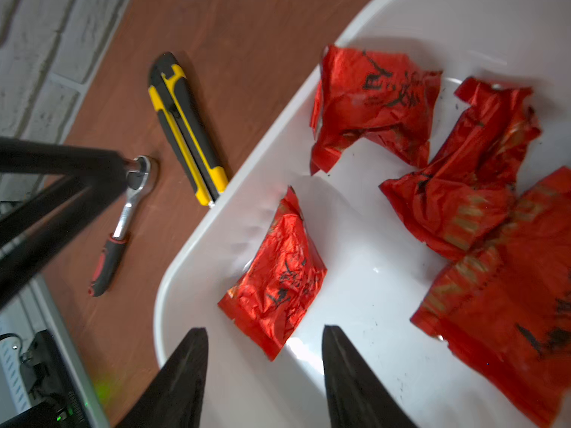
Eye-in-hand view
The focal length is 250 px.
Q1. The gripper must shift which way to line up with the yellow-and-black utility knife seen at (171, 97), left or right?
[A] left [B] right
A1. A

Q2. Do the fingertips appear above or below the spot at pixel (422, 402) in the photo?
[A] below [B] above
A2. B

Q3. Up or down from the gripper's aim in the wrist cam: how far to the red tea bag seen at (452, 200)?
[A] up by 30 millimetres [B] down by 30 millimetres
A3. A

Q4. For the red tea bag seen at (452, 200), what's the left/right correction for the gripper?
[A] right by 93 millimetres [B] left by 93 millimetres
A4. A

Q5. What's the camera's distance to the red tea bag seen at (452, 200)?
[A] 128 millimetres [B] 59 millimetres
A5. A

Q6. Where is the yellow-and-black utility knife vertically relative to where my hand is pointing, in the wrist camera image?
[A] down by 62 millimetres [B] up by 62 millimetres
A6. B

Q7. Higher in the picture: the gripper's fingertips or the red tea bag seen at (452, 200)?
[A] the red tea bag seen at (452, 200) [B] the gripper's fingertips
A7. A

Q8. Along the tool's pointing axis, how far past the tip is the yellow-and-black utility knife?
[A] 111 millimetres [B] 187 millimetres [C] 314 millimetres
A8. B

